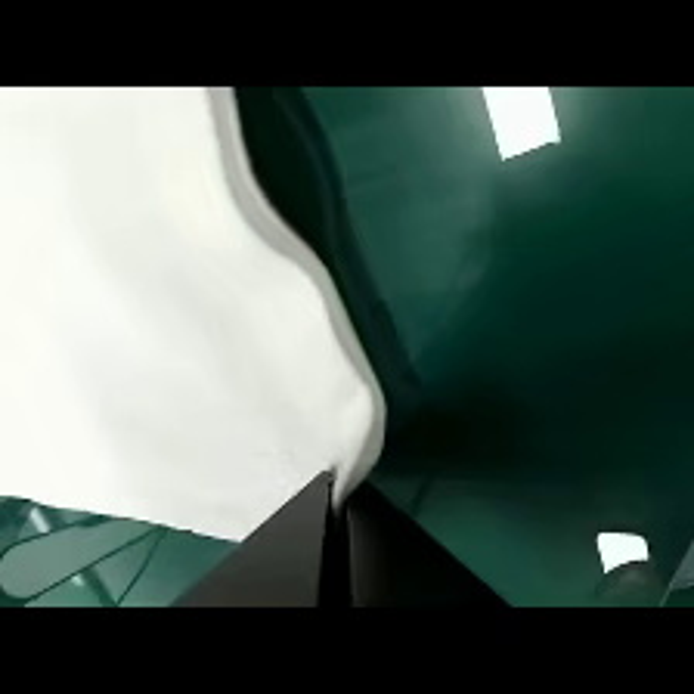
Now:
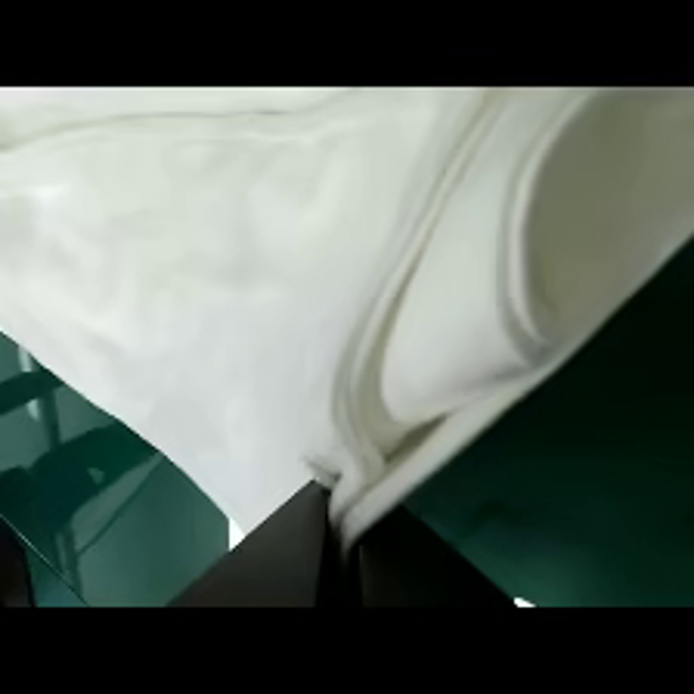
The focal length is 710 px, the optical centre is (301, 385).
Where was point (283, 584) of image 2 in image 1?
on the gripper
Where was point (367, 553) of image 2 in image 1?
on the gripper
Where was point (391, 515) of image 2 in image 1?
on the gripper
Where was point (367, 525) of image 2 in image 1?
on the gripper
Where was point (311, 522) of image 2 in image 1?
on the gripper
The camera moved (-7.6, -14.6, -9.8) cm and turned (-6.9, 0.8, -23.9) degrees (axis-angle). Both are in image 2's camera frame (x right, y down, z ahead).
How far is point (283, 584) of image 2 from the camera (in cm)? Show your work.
Match in image 1: it moves with the camera, so can't triangulate
Depth ≈ 11.0 cm
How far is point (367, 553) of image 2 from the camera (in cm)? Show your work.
Match in image 1: it moves with the camera, so can't triangulate
Depth ≈ 12.2 cm
